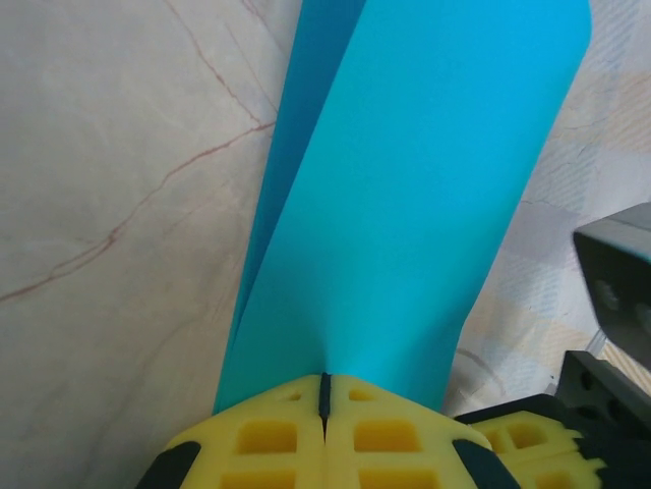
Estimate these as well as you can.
Question: is the surface at (268,304) closer than 0.04 m to the camera
Format: JSON
Answer: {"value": false}

Question: is the sheet seen at (407,204) behind the surface at (279,23) depth-wise
Format: JSON
Answer: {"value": true}

Question: From where this photo was taken, how far away is the surface at (614,101) in m? Format: JSON
Answer: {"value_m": 0.199}

Question: Depth of the surface at (612,200) from the viewer in m? Format: JSON
Answer: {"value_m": 0.278}

Question: I'd like to know which is nearer the camera: the surface at (121,435) or the surface at (634,82). Format: JSON
Answer: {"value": "surface at (121,435)"}

